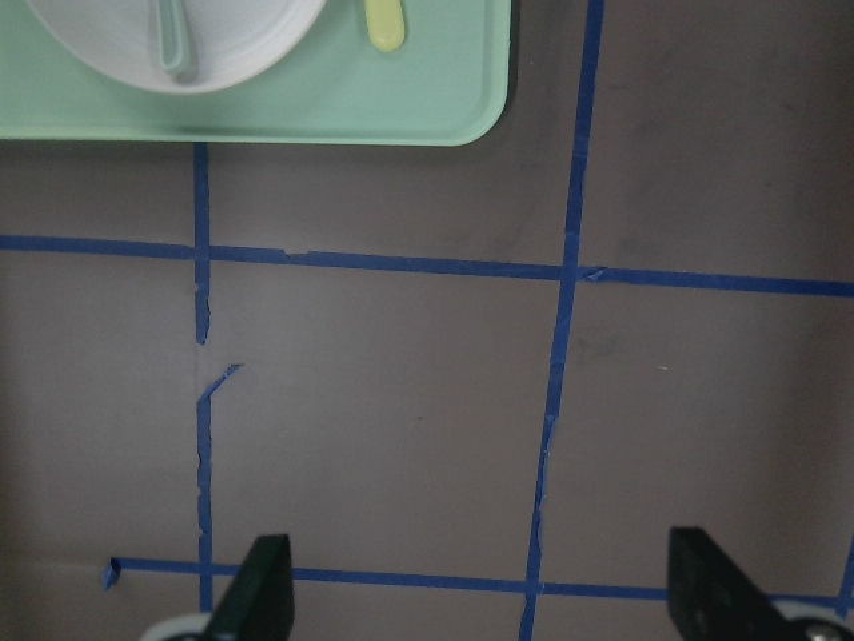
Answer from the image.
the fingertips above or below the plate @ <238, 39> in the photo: Below.
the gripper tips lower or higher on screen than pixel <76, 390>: Lower.
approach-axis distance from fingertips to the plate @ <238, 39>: 23.6 cm.
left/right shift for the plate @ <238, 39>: Left by 13.0 cm.
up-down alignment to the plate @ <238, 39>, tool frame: Up by 20.6 cm.
